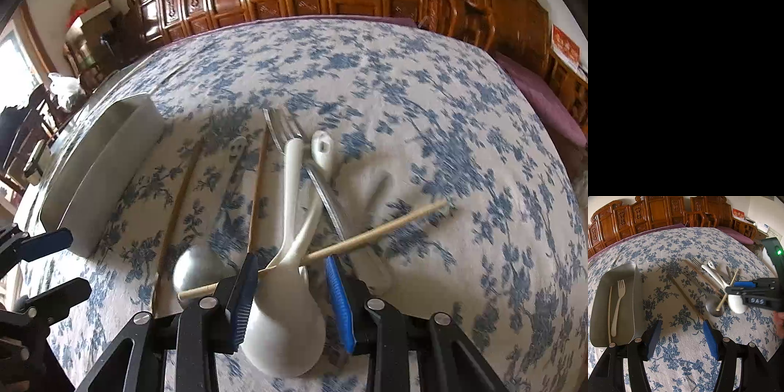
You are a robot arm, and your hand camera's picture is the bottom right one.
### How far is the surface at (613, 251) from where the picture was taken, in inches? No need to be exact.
approximately 15in

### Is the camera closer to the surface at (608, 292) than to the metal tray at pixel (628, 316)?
nope

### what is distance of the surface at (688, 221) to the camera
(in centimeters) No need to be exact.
approximately 87cm

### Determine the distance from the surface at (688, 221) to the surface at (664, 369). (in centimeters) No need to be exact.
approximately 126cm

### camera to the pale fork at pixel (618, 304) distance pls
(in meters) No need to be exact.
approximately 0.19m

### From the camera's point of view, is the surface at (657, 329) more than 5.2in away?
nope

